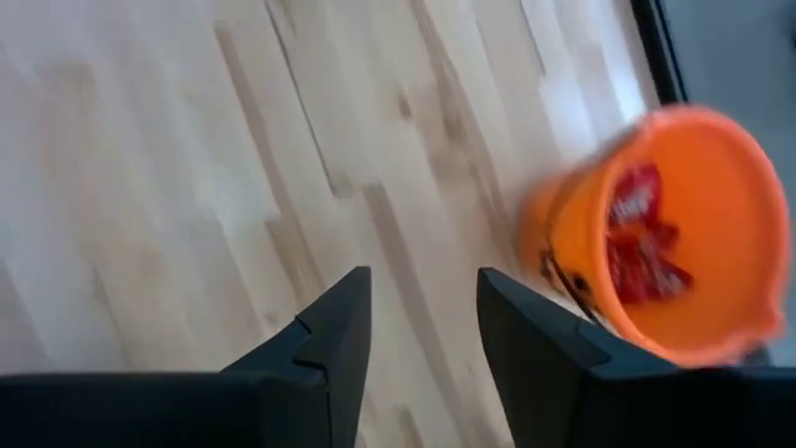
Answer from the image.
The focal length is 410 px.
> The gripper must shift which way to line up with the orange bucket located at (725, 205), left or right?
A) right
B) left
A) right
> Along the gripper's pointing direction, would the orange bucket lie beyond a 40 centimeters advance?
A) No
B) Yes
A) No
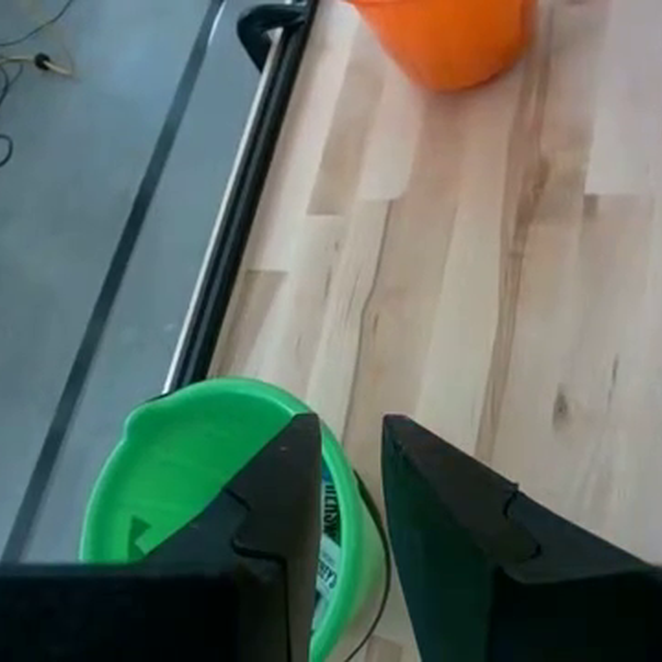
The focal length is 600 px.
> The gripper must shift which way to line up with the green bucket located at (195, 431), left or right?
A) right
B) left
B) left
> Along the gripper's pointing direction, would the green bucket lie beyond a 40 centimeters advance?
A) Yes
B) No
B) No
